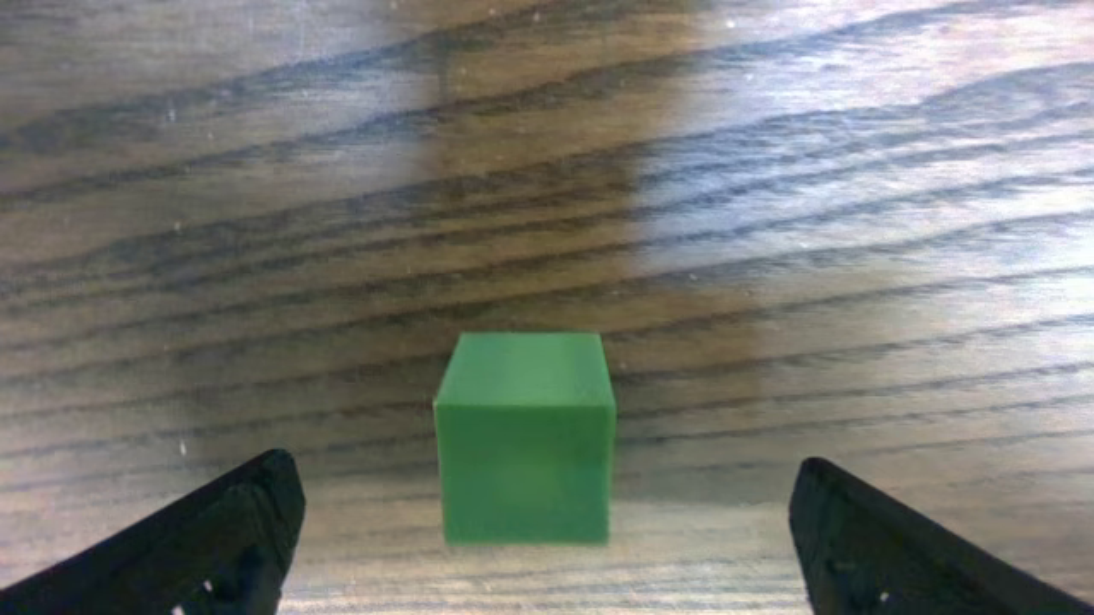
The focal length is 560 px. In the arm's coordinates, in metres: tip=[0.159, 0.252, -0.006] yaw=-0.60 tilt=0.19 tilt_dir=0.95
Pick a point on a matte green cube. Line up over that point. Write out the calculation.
Matte green cube: at (525, 402)
Where the gripper would land: (546, 485)
Offset right in the picture ≈ -0.003 m
Offset up in the picture ≈ 0.024 m
Picture right, in the arm's axes = (cos(yaw), sin(yaw)) = (cos(-0.60), sin(-0.60)) = (0.825, -0.565)
Picture up, in the arm's axes = (-sin(yaw), cos(yaw)) = (0.565, 0.825)
Move = offset right × picture right + offset up × picture up = -0.003 × (0.825, -0.565) + 0.024 × (0.565, 0.825) = (0.011, 0.021) m
Goal = tip + move = (0.159, 0.252) + (0.011, 0.021) = (0.170, 0.273) m
Distance to move = √(0.011² + 0.021²) = 0.024 m
Lined up before the move (within 0.02 m)? 0.024 ≥ 0.02, so no
